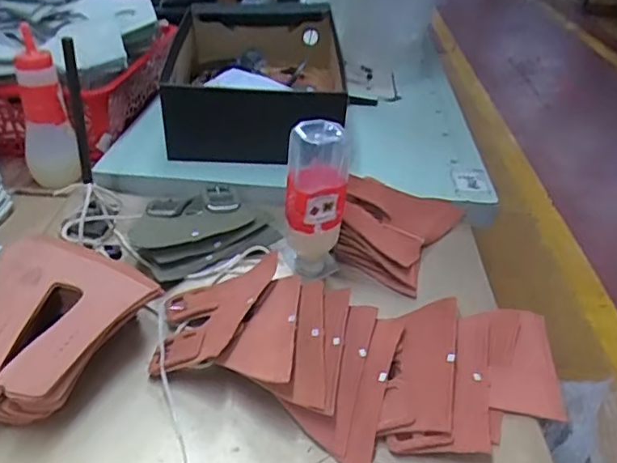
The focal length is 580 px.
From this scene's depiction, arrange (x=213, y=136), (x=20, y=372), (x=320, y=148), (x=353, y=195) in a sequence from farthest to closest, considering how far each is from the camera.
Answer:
(x=213, y=136) > (x=353, y=195) > (x=320, y=148) > (x=20, y=372)

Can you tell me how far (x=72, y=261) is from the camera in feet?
1.744

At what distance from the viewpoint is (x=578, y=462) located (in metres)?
0.708

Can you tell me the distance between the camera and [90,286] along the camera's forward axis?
50.9 centimetres

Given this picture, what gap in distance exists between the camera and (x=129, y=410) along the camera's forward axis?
475 millimetres

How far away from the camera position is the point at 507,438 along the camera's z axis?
0.472 meters

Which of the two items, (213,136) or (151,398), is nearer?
(151,398)

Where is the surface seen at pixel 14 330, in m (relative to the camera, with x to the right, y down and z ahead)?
(-0.237, 0.080, 0.457)

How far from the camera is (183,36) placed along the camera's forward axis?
88.5cm

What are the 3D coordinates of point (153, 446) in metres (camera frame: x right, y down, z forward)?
(-0.123, 0.170, 0.449)

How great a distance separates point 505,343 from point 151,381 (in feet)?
1.091

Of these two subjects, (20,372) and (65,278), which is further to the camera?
(65,278)

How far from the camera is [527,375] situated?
0.537 metres

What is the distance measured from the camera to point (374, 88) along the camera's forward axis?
1.038 meters

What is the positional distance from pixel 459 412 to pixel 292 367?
0.142m

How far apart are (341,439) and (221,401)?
110mm

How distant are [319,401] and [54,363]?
0.212 m

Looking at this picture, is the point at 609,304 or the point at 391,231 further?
the point at 609,304

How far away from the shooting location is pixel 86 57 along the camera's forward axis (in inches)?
30.69

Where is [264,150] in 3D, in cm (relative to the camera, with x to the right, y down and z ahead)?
(-5.9, -10.7, 76.3)

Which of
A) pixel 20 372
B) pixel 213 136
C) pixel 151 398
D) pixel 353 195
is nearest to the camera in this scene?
pixel 20 372

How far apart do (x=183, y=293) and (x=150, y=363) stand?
9.3cm

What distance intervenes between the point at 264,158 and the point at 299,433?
40.6cm
